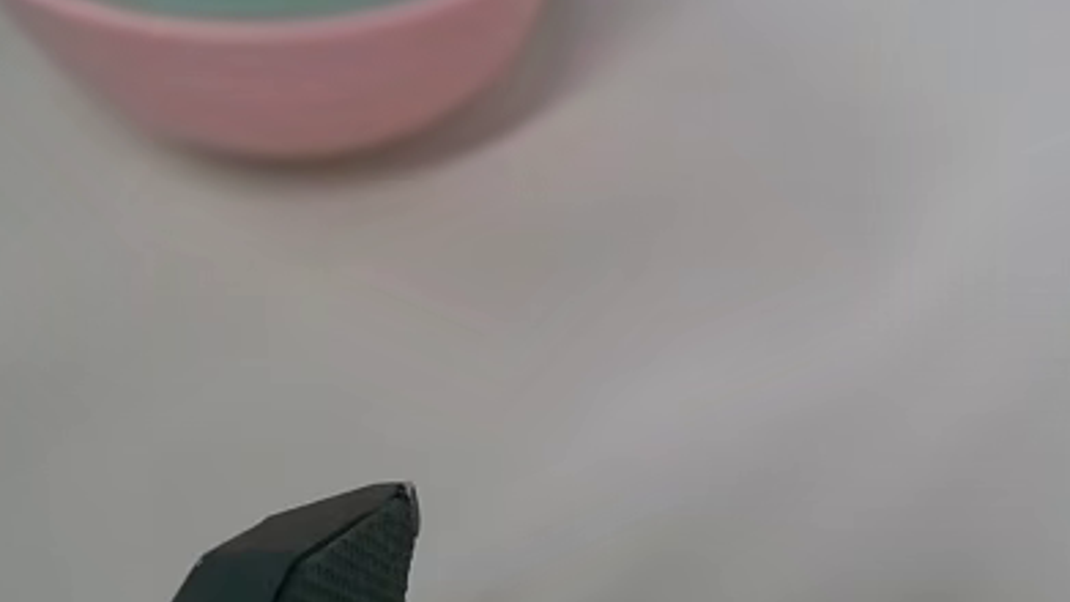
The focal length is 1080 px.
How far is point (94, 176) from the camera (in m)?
0.247
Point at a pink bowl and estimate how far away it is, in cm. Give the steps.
Position in the image: (324, 86)
Endpoints: (21, 22), (530, 28)
Apparent span = √((530 - 21)² + (28 - 22)²) = 509 px
Physical span ≈ 10.3 cm
Distance = focal length × physical span / apparent span = 1080 × 10.3 / 509 = 21.9 cm
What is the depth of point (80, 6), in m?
0.199
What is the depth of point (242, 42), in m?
0.204
